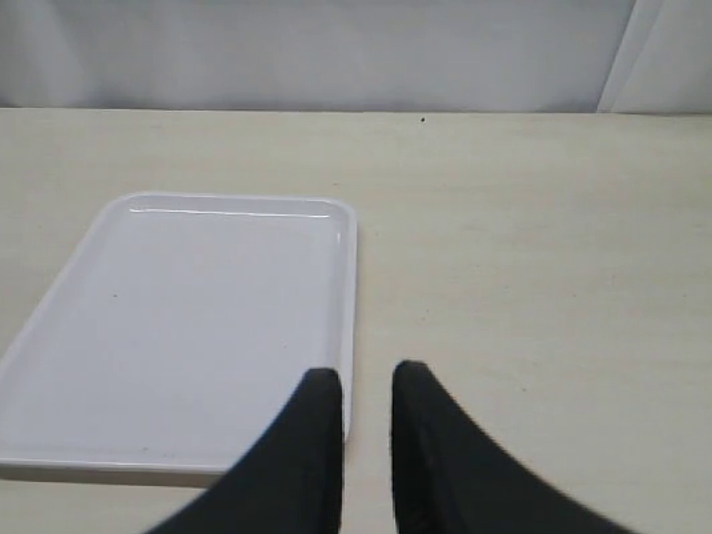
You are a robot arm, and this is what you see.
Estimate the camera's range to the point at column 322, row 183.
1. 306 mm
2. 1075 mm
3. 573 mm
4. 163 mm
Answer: 3
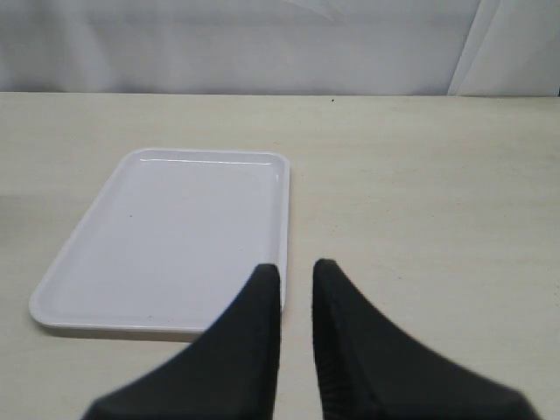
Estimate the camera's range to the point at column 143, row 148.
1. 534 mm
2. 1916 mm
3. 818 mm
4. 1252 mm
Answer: 1
